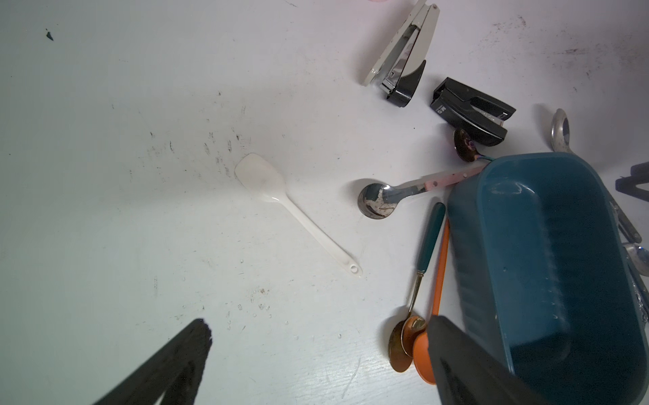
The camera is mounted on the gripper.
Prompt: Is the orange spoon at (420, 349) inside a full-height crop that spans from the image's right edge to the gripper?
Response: Yes.

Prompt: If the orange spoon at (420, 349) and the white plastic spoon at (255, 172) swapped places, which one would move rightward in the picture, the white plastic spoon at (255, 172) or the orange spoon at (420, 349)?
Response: The white plastic spoon.

